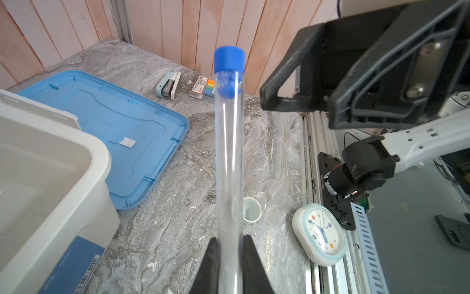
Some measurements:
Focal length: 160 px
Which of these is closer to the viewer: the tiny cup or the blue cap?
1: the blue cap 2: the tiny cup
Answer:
1
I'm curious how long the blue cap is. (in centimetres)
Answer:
1.5 cm
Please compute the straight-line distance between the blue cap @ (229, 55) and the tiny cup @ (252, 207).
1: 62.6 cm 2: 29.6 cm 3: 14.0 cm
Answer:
2
